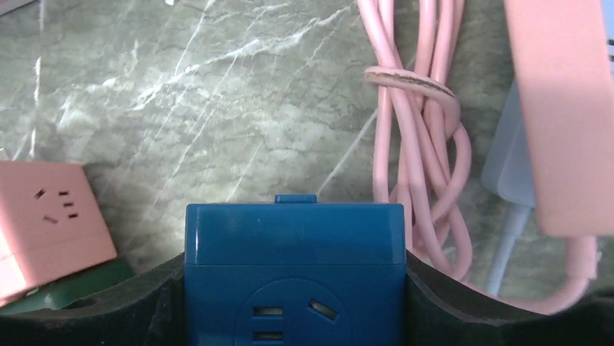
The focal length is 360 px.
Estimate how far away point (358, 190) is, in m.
0.20
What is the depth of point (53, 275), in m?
0.16
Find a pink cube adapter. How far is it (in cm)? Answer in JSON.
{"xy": [36, 235], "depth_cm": 15.9}
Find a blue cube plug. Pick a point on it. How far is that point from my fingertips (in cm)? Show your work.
Where the fingertips would meet: at (302, 239), depth ≈ 14.9 cm
Blue cube plug: at (295, 261), depth ≈ 9.7 cm
Forward = object depth - fingertip depth = 9.7 - 14.9 = -5.2 cm
Right of the fingertips ≈ 0.0 cm
Down from the fingertips ≈ 0.0 cm
Distance = sqrt(forward^2 + right^2 + down^2) = sqrt((-5.2)^2 + 0.0^2 + 0.0^2) = 5.2 cm
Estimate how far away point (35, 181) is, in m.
0.17
